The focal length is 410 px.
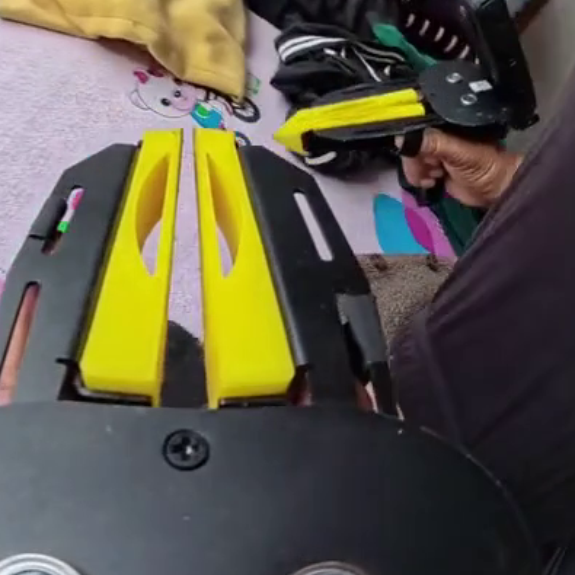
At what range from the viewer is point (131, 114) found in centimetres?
33.6

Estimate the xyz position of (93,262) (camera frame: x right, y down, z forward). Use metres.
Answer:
(-0.038, -0.003, 0.077)

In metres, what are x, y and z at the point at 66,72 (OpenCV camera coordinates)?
(-0.206, -0.196, 0.308)

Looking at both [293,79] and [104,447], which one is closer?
[104,447]

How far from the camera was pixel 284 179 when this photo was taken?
10.3 cm

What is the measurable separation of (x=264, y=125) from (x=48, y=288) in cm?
41.7

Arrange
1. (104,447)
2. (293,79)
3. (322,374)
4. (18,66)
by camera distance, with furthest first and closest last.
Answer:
(293,79) → (18,66) → (322,374) → (104,447)

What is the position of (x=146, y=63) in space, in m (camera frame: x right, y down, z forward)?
(-0.148, -0.239, 0.377)

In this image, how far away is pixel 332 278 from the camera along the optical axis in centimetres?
8.8

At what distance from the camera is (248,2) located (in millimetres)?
566

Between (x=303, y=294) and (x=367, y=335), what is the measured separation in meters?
0.015

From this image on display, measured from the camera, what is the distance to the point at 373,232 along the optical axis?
1.572ft

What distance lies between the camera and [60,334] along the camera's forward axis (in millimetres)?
67

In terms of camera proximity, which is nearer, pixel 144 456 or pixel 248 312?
pixel 144 456

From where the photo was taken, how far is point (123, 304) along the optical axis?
0.246 ft

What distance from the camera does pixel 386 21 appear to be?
65.1cm

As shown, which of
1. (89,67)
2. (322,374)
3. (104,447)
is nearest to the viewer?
(104,447)

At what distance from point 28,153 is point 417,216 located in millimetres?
476

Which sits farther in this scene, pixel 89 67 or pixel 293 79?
pixel 293 79

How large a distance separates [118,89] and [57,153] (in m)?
0.112

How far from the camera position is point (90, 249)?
0.258 feet

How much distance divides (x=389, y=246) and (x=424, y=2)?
0.636 metres

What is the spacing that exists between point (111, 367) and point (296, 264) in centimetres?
4.2
